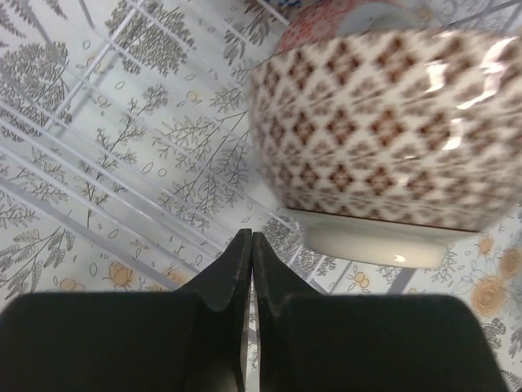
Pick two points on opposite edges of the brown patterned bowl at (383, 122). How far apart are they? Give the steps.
True span ≈ 7.0 cm
Edge pixels: (384, 32), (384, 265)
Span in pixels = 265 - 32 = 233 px
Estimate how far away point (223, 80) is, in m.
0.248
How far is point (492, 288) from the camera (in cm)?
31.8
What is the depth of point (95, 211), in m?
0.237
